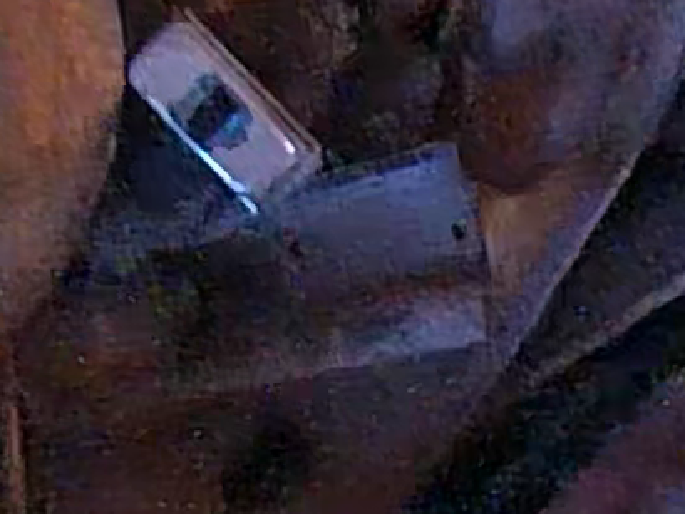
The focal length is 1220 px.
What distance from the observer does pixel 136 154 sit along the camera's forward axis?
434 mm

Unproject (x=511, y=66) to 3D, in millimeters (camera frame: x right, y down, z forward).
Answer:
(66, -74, 471)

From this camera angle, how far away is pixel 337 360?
48.8 centimetres

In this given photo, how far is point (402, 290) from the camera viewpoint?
46.4 centimetres

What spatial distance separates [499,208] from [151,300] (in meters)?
0.14

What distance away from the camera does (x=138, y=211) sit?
1.472 feet

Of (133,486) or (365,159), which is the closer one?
(365,159)

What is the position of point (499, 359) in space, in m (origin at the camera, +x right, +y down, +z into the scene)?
(0.063, 0.041, 0.488)

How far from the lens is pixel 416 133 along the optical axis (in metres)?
0.46

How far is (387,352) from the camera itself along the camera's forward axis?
0.48m

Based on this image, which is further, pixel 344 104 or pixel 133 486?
pixel 133 486

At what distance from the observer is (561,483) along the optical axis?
49.7cm

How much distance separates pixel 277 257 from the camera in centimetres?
46.3

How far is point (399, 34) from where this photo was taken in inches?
18.23

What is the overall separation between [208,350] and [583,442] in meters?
0.16

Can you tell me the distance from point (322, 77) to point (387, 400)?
13.4cm

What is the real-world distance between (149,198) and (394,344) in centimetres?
11.3

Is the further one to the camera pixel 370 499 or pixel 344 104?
pixel 370 499

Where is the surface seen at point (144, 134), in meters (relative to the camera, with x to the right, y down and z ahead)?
(-0.070, -0.043, 0.428)

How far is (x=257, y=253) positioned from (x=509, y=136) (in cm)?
10.9

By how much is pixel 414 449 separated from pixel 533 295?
8.0 centimetres
